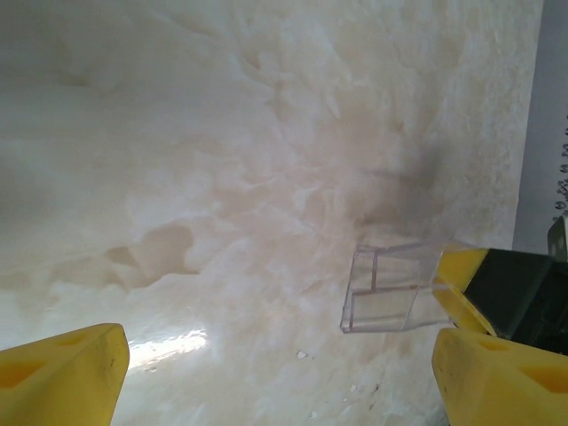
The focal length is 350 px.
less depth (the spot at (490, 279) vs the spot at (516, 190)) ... the spot at (490, 279)
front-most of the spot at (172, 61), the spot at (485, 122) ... the spot at (172, 61)
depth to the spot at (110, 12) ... 0.13m
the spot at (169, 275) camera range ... 0.16m
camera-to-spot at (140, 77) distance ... 0.14m
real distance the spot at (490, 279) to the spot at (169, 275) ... 0.20m
